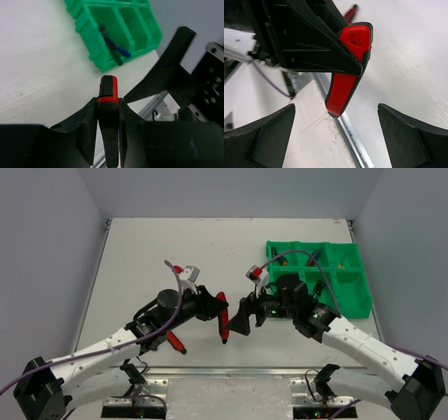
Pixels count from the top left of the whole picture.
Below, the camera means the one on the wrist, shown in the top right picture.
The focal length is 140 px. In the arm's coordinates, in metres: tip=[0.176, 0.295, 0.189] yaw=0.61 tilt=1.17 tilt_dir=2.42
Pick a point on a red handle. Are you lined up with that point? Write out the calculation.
Red handle: pixel (346, 84)
Where the gripper would land if lowered straight down: (380, 114)
Gap right in the image ~ 0.011 m, ignoring height (the point only appears left of the landing spot because of the viewpoint)
Gap up in the image ~ 0.024 m
Image right, in the arm's axes = (cos(yaw), sin(yaw)) = (cos(0.61), sin(0.61)) = (0.820, 0.573)
Image up, in the arm's axes = (-sin(yaw), cos(yaw)) = (-0.573, 0.820)
Move = gap right * image right + gap up * image up = 0.011 * (0.820, 0.573) + 0.024 * (-0.573, 0.820) = (-0.005, 0.026) m
Target = tip + move = (0.176, 0.295) + (-0.005, 0.026) = (0.171, 0.321) m
Length of the move = sqrt((-0.005)**2 + 0.026**2) = 0.026 m
Lined up (within 0.02 m)? 0.026 >= 0.02, so no
